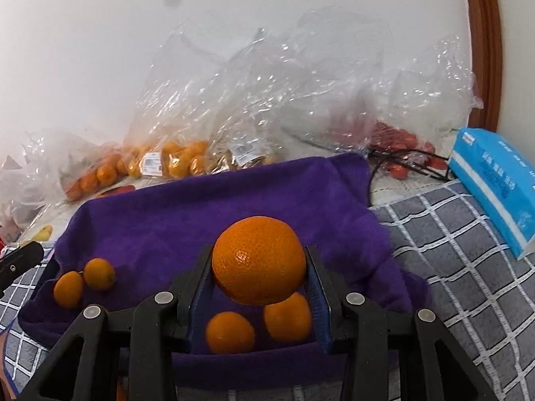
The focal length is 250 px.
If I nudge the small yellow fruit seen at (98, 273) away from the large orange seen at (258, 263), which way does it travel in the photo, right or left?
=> Left.
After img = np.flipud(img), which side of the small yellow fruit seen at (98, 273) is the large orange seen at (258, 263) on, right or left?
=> Right.
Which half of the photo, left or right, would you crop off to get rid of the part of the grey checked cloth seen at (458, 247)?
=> Right.
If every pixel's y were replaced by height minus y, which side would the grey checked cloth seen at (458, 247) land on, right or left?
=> Right.
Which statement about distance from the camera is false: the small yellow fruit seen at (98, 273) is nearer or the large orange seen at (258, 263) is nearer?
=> The small yellow fruit is nearer.
